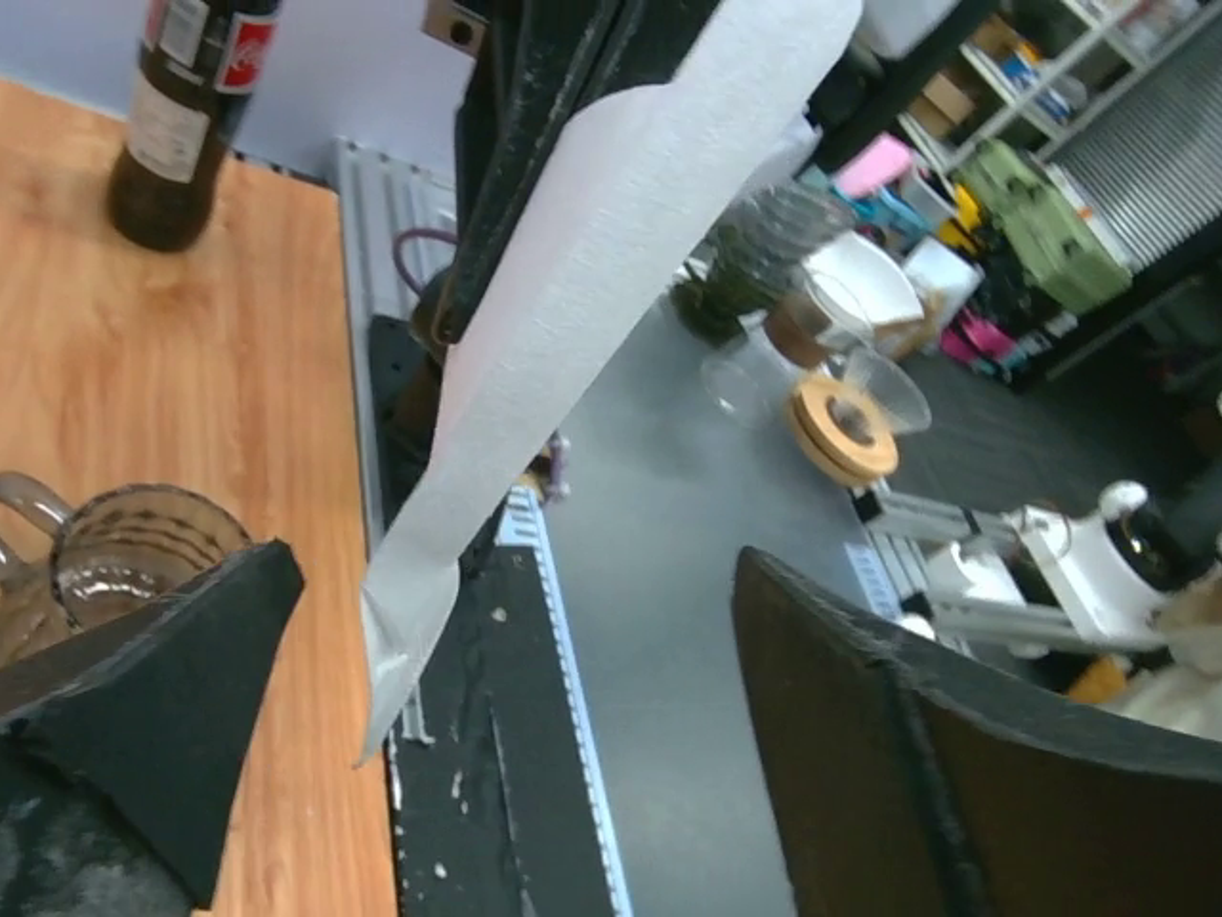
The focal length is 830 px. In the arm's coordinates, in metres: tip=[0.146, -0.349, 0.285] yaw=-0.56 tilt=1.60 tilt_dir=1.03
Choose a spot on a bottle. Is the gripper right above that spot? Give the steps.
Bottle: pixel (161, 211)
Where the gripper would land: (193, 904)
Offset right in the picture ≈ -0.121 m
Offset up in the picture ≈ 0.364 m
Picture right, in the arm's axes = (cos(yaw), sin(yaw)) = (cos(-0.56), sin(-0.56)) = (0.847, -0.531)
Picture up, in the arm's axes = (-sin(yaw), cos(yaw)) = (0.531, 0.847)
Move = offset right * picture right + offset up * picture up = -0.121 * (0.847, -0.531) + 0.364 * (0.531, 0.847) = (0.091, 0.373) m
New position = tip + move = (0.146, -0.349) + (0.091, 0.373) = (0.237, 0.024) m
Distance to move = sqrt(0.091^2 + 0.373^2) = 0.384 m
Lined up (within 0.02 m)? 0.384 >= 0.02, so no
